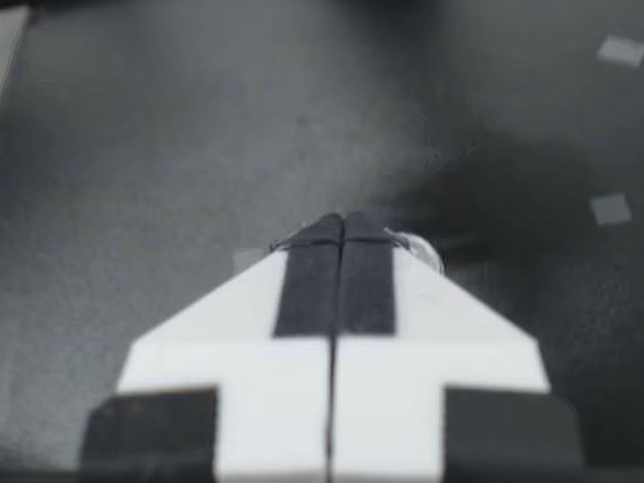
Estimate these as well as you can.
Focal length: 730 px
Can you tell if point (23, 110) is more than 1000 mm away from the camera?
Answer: nope
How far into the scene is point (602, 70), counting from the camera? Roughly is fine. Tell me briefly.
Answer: 475 mm.
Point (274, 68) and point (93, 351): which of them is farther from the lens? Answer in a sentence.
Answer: It's point (274, 68).
